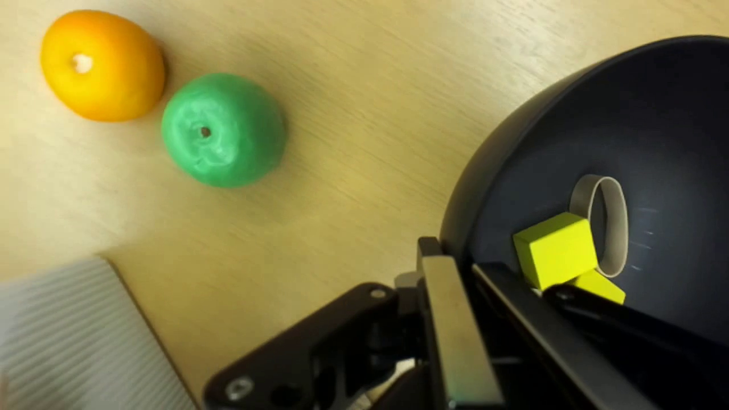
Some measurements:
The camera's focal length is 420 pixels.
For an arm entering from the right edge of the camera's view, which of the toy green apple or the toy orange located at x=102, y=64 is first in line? the toy green apple
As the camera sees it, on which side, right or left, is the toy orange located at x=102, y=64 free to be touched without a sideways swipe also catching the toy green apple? left
